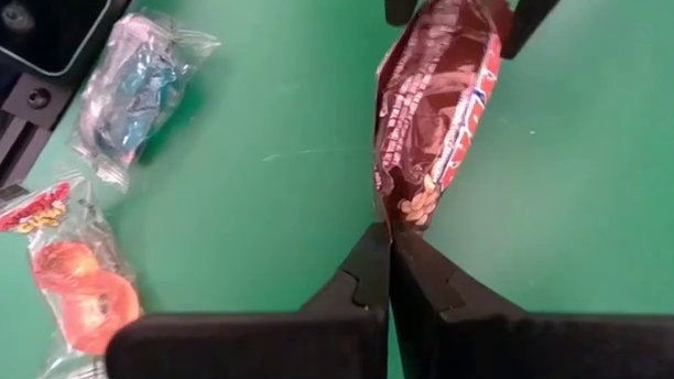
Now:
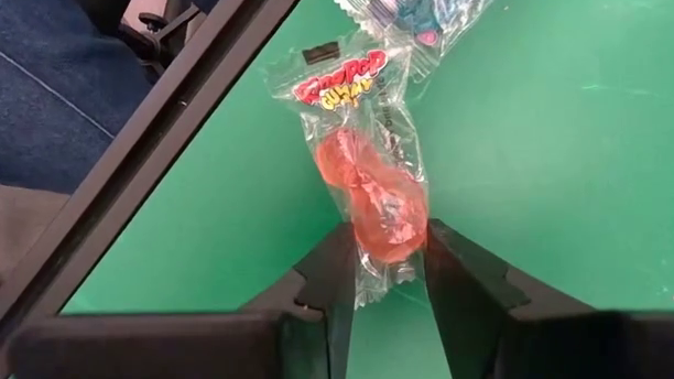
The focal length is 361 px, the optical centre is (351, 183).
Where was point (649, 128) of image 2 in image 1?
[324, 176]
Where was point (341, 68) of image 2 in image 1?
[33, 200]
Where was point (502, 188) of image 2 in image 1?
[216, 261]
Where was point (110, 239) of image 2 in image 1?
out of view
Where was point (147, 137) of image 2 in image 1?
out of view
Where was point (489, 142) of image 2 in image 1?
[198, 225]
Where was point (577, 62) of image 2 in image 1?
[254, 141]
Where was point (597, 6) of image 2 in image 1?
[260, 96]
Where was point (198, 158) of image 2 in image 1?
out of view
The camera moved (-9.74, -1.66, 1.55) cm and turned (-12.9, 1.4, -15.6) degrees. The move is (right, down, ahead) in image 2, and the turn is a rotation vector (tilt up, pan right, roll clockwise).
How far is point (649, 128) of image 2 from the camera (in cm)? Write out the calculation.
In image 1: (324, 176)
Lens distortion: small
Corrected for the turn = (324, 176) rotated by (12.9, -1.4, 15.6) degrees = (328, 85)
Shift in x = 328 - 649 = -321 px
Pixels from centre = 328 - 351 = -23 px
Depth = (focal length * move right - pixels from centre * move ahead) / shift = (361 * (-9.74) - (-23) * 1.55) / (-321) = (-3516.14 - (-35.65)) / (-321) = -3480.49 / (-321) = 10.8 cm
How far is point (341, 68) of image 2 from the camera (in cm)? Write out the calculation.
In image 1: (33, 200)
Lens distortion: small
Corrected for the turn = (33, 200) rotated by (12.9, -1.4, 15.6) degrees = (22, 24)
Shift in x = 22 - 341 = -319 px
Pixels from centre = 22 - 351 = -329 px
Depth = (focal length * move right - pixels from centre * move ahead) / shift = (361 * (-9.74) - (-329) * 1.55) / (-319) = (-3516.14 - (-509.95)) / (-319) = -3006.19 / (-319) = 9.4 cm
